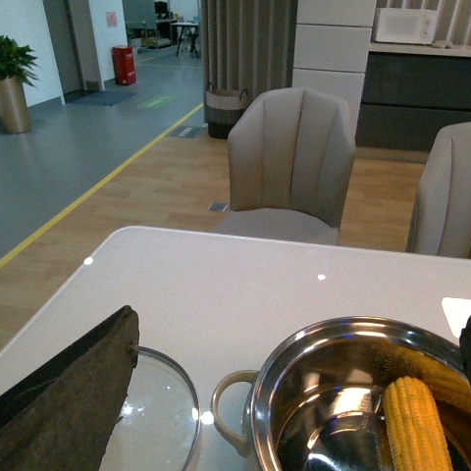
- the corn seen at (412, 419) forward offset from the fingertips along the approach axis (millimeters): 156
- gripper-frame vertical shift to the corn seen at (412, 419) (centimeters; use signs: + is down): 25.9
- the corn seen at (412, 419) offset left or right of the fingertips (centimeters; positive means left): -13.3
